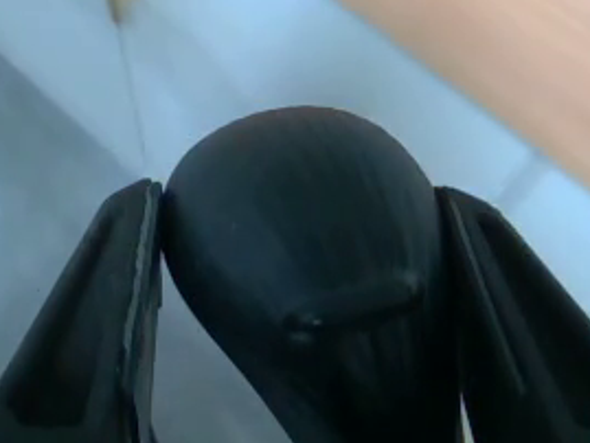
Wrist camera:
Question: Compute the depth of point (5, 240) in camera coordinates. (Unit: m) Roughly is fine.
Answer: 1.12m

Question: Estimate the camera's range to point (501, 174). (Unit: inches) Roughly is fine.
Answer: 16in

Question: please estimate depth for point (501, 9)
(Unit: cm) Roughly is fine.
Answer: 42cm

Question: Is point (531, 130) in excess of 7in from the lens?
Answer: yes

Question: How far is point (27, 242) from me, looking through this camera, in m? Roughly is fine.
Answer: 1.13m

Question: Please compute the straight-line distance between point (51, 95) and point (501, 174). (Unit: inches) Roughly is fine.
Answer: 34in

